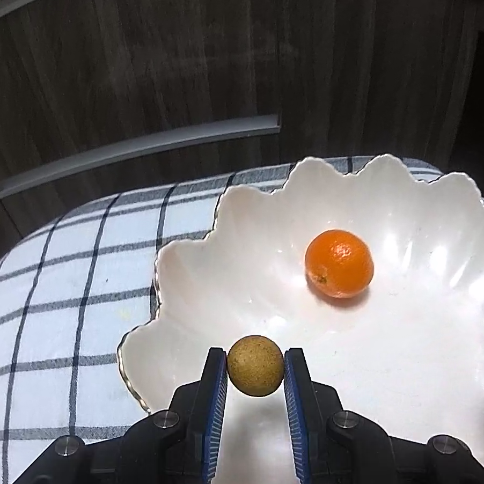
Q: Suppose the small tan fruit at [255, 365] gets carried past the orange at [339, 270] to its far side. Would it go left or right across the image?
A: Right
Q: Which direction, right or left, would you tug the checked cloth at [44, 317] to get it farther from the middle of the image?
A: Left
Q: If I flick the orange at [339, 270] sideways toward whichever left-or-right border of the image is closest, does it go right or left?
A: Right
